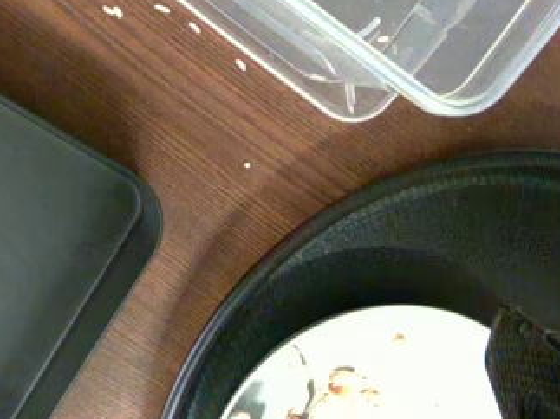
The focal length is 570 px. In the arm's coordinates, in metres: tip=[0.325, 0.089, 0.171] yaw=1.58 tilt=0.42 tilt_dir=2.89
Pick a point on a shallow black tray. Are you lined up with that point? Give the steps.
Shallow black tray: at (548, 232)
Going straight down, the gripper lands at: (174, 186)
Error right in the image ≈ 0.197 m
Error up in the image ≈ -0.026 m
Image right, in the arm's axes = (cos(yaw), sin(yaw)) = (cos(1.58), sin(1.58)) = (-0.009, 1.000)
Image up, in the arm's axes = (-sin(yaw), cos(yaw)) = (-1.000, -0.009)
Move = error right × image right + error up × image up = 0.197 × (-0.009, 1.000) + (-0.026) × (-1.000, -0.009) = (0.024, 0.197) m
New position = tip + move = (0.325, 0.089) + (0.024, 0.197) = (0.349, 0.286) m
Distance to move = √(0.024² + 0.197²) = 0.198 m
Lined up (within 0.02 m)? 0.198 ≥ 0.02, so no
